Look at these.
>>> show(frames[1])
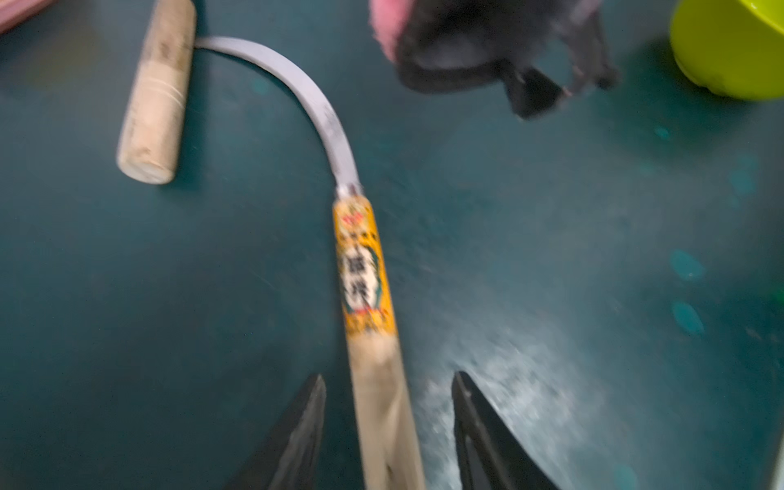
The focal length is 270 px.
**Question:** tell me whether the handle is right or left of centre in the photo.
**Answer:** Left.

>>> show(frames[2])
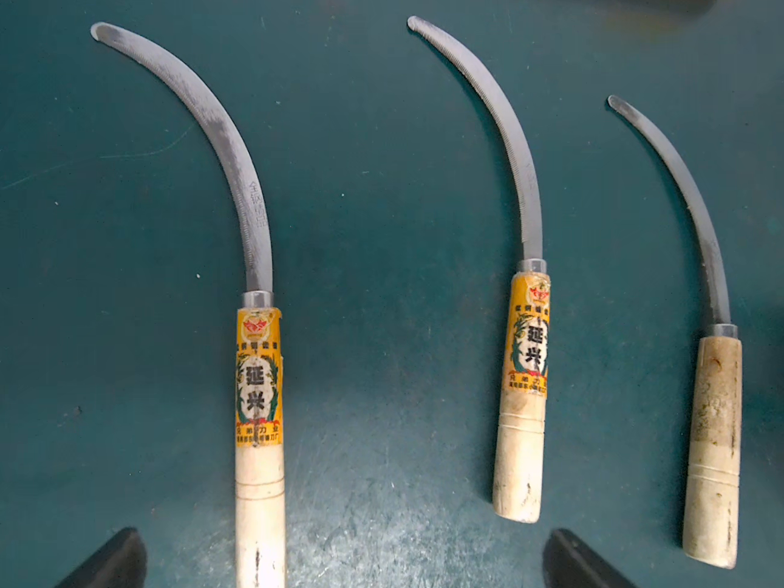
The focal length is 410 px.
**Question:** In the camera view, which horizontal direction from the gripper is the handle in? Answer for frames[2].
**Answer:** Right.

